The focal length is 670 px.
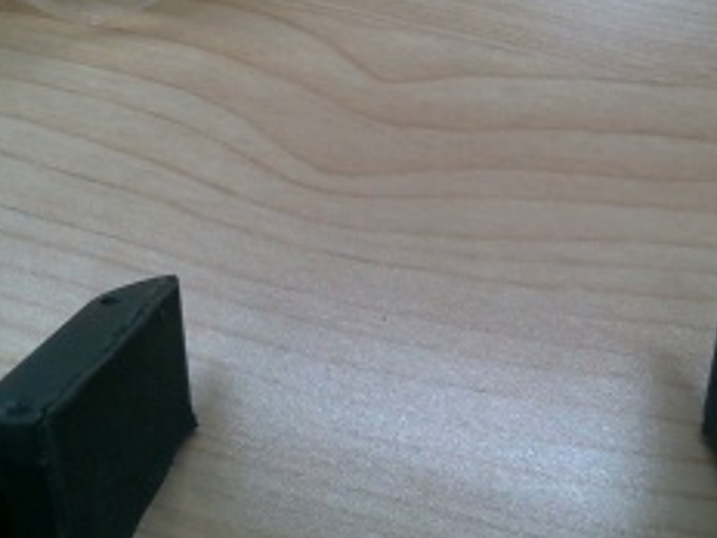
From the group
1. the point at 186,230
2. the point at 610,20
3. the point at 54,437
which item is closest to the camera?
the point at 54,437

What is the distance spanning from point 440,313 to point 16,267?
0.073 metres

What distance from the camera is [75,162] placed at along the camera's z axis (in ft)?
0.425

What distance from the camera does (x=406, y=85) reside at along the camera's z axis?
0.447 feet

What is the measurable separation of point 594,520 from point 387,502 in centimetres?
3.0

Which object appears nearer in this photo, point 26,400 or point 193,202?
point 26,400

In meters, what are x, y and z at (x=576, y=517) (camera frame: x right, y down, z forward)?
(0.031, 0.036, 0.095)

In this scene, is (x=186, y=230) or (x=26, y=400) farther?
(x=186, y=230)

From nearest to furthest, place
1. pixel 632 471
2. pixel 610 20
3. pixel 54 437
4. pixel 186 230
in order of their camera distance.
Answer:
pixel 54 437, pixel 632 471, pixel 186 230, pixel 610 20

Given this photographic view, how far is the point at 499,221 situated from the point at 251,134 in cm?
5.0

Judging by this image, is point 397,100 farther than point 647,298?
Yes

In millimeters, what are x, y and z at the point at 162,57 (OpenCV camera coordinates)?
(-41, -44, 142)

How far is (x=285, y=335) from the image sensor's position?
0.362 ft

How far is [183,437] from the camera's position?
0.337 feet

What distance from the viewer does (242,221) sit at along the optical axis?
12.2 centimetres

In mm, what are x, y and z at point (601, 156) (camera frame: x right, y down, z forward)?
(46, -21, 126)

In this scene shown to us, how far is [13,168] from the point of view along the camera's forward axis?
0.424 ft

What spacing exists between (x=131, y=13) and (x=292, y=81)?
4.2 centimetres

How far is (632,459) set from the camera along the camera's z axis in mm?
98

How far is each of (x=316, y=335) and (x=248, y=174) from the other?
1.40 inches

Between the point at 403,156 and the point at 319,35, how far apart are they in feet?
0.120

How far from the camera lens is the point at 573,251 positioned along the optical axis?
0.116 meters

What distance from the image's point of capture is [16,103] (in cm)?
13.8
